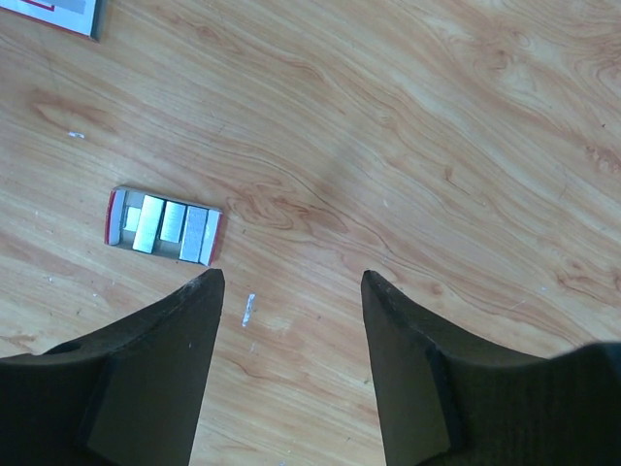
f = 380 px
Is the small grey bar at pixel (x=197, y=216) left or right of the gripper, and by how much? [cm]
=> 6.4 centimetres to the left
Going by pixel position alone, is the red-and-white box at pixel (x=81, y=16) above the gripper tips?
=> yes
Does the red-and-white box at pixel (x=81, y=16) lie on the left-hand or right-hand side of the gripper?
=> left
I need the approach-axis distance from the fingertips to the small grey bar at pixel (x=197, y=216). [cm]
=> 8.0 centimetres
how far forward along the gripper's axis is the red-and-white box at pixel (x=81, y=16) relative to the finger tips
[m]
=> 0.138 metres
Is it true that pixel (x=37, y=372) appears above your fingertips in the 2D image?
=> no
